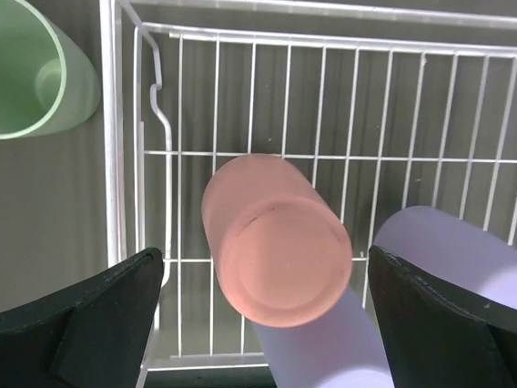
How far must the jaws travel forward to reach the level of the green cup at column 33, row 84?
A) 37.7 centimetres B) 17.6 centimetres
B
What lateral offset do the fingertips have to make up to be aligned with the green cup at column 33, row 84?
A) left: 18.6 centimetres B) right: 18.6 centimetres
A
